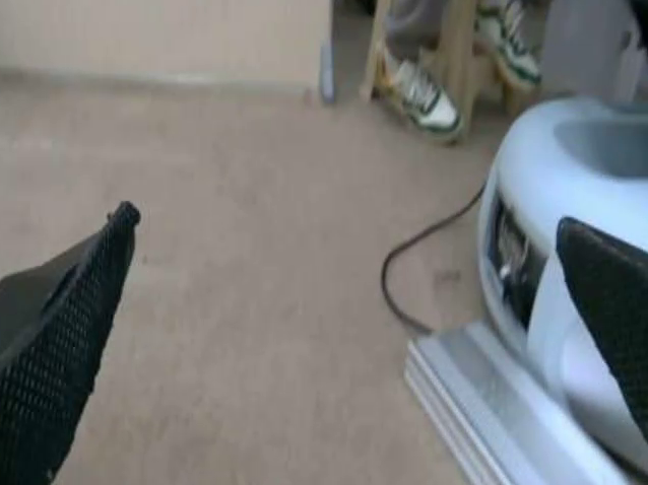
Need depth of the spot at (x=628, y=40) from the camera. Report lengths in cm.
It's roughly 152.9 cm from the lens.
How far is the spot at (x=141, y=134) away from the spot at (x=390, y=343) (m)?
Looks like 0.783 m.
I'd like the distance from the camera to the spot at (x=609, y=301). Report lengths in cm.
10.6 cm from the camera.
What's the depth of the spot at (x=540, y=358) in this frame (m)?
0.588 m or so.
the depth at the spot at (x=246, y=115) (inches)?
52.5 in or so.
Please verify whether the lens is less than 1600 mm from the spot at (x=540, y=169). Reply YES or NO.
YES.
